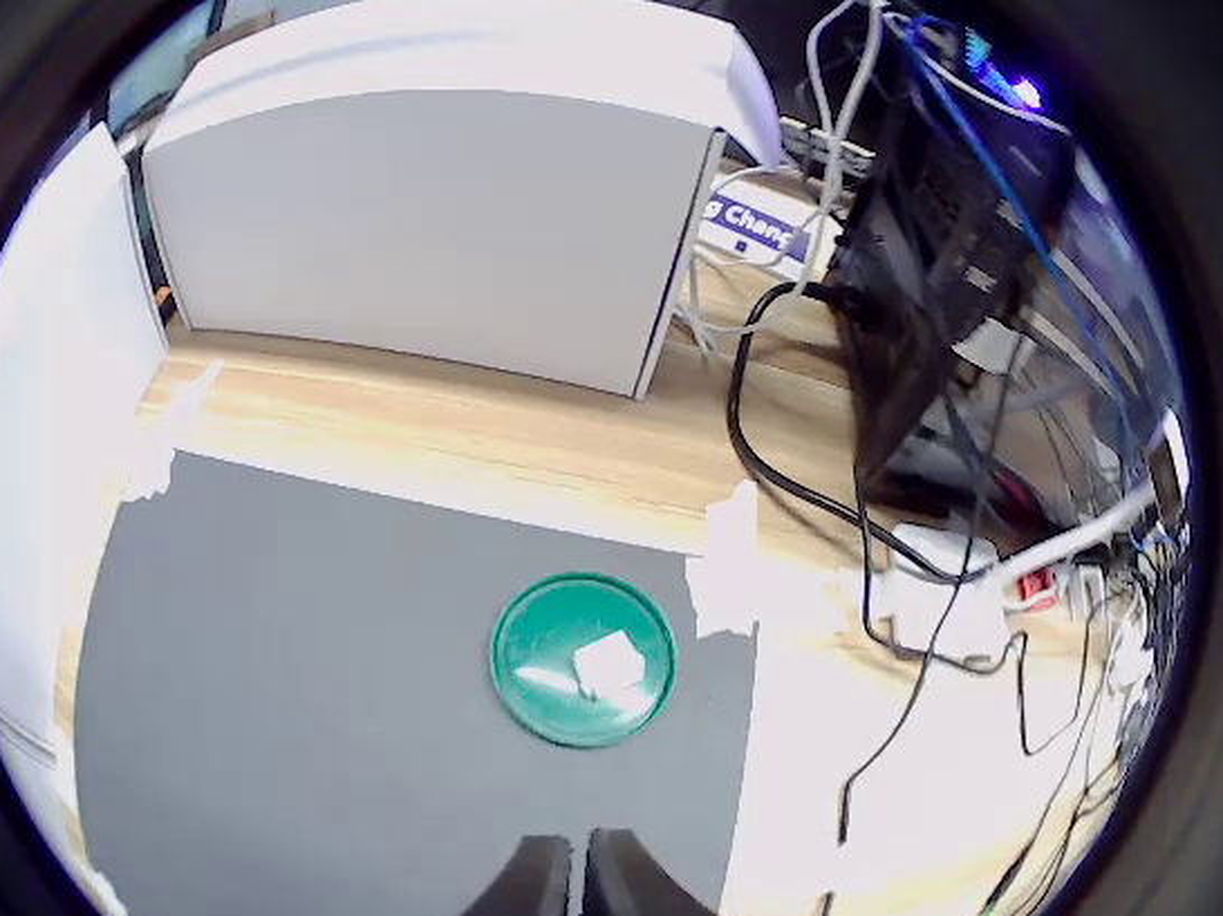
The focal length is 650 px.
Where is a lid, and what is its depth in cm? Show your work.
Location: (540, 637)
Edge pixels: (491, 660), (675, 660)
Size in pixels = 675 - 491 = 184 px
Real size: about 8.6 cm
Depth = focal length * real size / size in pixels = 650 * 8.6 / 184 = 30.4 cm
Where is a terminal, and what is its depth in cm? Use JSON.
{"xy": [610, 664], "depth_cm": 28.9}
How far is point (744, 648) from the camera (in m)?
0.30
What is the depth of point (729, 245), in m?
0.45
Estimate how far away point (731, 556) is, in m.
0.33
